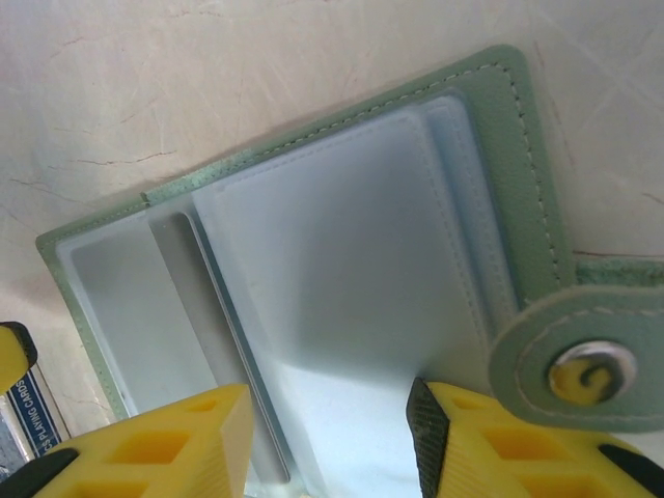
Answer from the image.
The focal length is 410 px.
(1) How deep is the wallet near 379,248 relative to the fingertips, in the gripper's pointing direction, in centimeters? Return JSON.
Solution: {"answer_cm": 1.1}
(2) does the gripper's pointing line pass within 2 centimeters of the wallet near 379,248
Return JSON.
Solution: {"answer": false}
